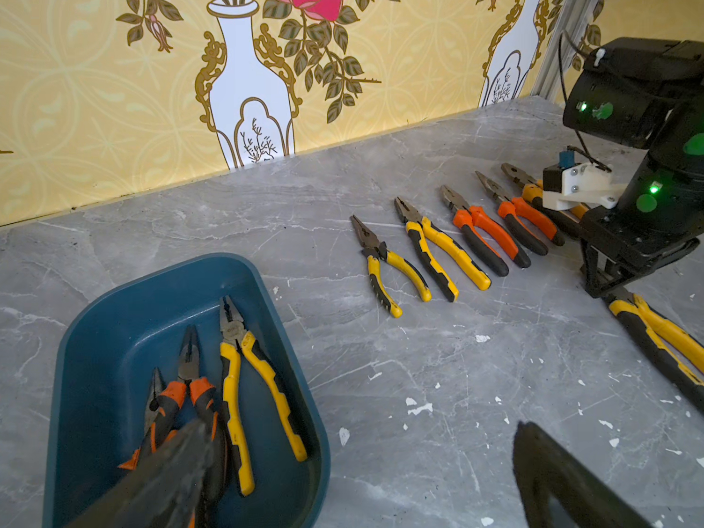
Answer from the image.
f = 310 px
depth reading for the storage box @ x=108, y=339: 29.7 centimetres
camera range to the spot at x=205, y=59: 44.0 centimetres
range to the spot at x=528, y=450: 8.4 centimetres
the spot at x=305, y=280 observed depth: 38.0 centimetres
